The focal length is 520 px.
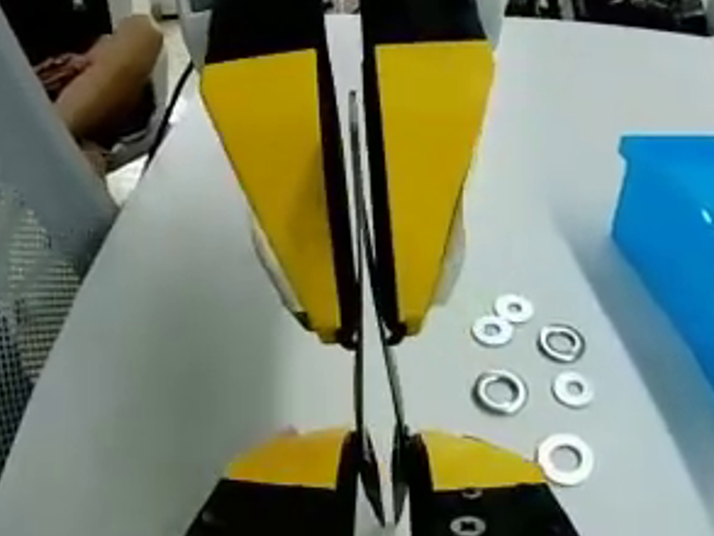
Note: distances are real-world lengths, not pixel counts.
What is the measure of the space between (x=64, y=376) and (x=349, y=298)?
0.16 meters

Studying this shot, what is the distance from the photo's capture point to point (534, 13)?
1896mm

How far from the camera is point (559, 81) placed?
433 millimetres

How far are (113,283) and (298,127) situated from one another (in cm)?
18.0

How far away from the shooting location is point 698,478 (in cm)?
13.4

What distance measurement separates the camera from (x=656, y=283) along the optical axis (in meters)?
0.20

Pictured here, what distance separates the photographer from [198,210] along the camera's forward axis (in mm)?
268

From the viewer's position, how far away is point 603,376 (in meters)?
0.17

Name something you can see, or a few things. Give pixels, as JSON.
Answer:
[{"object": "tweezers", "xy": [395, 398]}]

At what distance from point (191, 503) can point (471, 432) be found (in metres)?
0.09

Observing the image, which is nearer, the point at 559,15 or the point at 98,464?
the point at 98,464

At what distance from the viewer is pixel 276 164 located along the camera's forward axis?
0.07 metres

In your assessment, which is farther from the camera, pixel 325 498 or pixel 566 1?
pixel 566 1

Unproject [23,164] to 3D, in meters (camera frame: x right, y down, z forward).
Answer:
(-0.176, -0.048, 0.224)

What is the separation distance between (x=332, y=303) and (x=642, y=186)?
19.0 centimetres

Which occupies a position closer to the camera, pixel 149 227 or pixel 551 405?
pixel 551 405

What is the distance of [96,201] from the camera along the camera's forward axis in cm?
26.0

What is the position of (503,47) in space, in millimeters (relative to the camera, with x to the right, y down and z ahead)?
(165, -247, 527)
